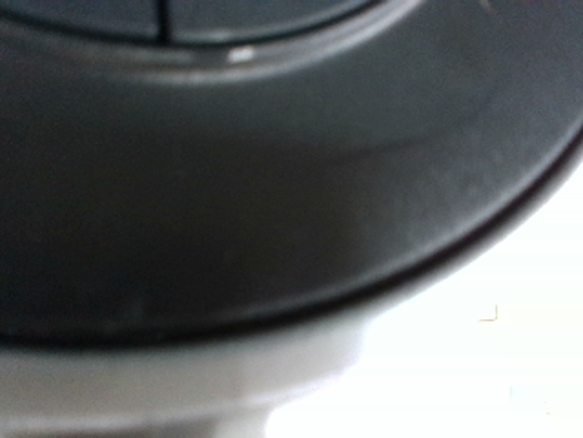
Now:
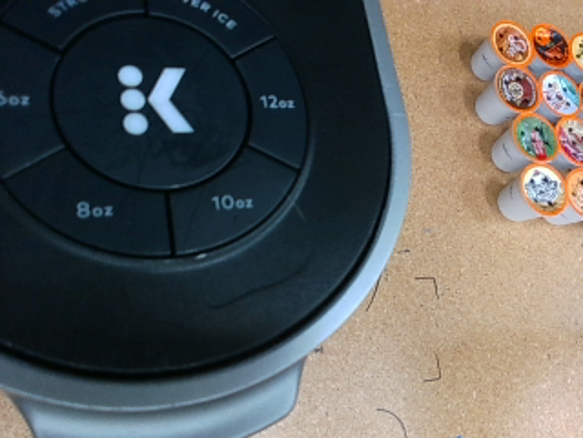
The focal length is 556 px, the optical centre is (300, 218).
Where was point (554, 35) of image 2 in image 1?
out of view
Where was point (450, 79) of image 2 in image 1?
out of view
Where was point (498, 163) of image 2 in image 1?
out of view
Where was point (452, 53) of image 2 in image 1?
out of view
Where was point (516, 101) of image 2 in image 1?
out of view
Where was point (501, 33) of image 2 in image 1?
out of view
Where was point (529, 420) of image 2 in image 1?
out of view
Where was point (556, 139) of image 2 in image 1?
out of view
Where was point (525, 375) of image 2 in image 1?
out of view
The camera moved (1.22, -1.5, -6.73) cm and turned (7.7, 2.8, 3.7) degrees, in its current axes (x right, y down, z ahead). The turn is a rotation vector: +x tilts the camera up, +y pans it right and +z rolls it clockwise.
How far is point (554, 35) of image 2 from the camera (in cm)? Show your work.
In image 1: out of view, so can't triangulate
Estimated depth ≈ 55.6 cm
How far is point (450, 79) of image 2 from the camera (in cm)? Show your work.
In image 1: out of view, so can't triangulate
Estimated depth ≈ 55.4 cm
